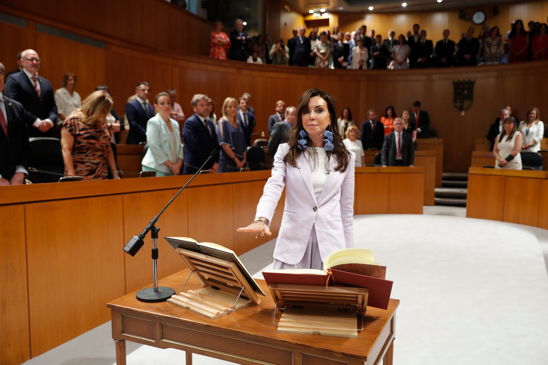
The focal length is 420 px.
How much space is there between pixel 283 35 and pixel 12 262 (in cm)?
1081

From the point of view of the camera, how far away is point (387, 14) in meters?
12.4

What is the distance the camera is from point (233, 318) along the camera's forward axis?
129 centimetres

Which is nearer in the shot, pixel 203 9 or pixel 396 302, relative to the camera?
pixel 396 302

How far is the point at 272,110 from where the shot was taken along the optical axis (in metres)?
10.1

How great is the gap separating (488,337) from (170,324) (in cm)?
192

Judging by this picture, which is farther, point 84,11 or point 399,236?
point 84,11

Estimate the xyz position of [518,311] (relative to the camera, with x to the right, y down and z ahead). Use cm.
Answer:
(160, 85, 275)

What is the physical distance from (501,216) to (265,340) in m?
5.93

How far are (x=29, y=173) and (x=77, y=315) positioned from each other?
132cm

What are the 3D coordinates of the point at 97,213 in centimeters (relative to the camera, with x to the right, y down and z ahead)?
(-104, 18, 246)

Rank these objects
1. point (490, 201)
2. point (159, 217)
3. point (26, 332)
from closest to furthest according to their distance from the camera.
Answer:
point (26, 332), point (159, 217), point (490, 201)

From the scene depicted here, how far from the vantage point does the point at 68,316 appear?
2270 mm

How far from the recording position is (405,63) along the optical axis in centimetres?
1042

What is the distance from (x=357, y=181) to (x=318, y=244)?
5.09m

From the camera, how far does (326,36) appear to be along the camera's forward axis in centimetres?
1011

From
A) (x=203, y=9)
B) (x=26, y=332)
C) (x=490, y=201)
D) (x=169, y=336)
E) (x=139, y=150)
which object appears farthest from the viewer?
(x=203, y=9)

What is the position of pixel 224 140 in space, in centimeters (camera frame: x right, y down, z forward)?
(-56, -48, 475)

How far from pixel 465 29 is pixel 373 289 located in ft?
42.1

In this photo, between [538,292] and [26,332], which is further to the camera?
[538,292]

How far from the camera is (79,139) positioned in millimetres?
2871

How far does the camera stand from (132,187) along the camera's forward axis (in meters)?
2.74

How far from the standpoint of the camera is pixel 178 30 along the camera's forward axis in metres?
8.43
